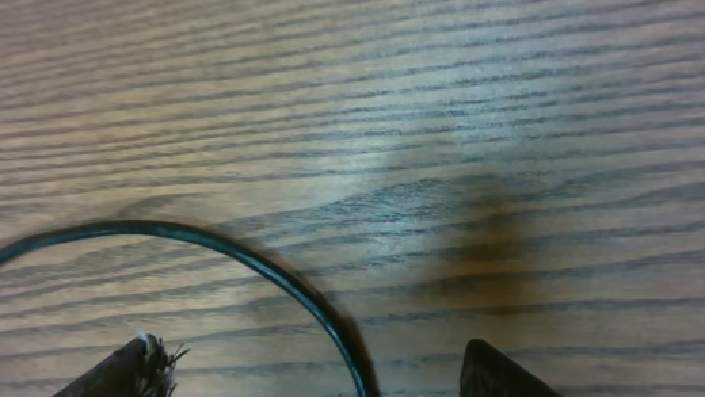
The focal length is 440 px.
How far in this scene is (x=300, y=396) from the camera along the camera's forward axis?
0.431 ft

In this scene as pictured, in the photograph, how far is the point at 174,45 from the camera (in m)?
0.14

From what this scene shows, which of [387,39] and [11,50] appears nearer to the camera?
[387,39]

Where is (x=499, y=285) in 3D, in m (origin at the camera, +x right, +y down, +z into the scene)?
(0.039, 0.023, 0.120)

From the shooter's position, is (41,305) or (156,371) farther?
(41,305)

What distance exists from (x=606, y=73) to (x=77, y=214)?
0.549 feet

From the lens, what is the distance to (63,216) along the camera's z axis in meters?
0.15

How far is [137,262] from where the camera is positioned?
142 millimetres

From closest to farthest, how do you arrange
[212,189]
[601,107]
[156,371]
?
[156,371] < [601,107] < [212,189]

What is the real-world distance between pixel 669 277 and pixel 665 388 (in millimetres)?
27

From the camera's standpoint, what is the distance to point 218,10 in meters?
0.14

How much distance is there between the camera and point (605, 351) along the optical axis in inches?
4.54

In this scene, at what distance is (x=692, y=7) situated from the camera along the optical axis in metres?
0.11

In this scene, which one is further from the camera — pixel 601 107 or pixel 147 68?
pixel 147 68

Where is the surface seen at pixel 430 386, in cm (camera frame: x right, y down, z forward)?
(2.1, 5.2, 12.4)

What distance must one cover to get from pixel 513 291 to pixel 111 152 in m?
0.13

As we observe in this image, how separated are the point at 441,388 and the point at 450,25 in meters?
0.10

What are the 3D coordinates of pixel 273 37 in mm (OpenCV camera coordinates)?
(-24, -49, 132)

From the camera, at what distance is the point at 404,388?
0.12 meters

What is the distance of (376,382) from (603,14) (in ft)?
0.38

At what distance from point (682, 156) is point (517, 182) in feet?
0.12

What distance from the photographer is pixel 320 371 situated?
0.426 ft

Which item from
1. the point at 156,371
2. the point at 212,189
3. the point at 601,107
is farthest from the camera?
the point at 212,189
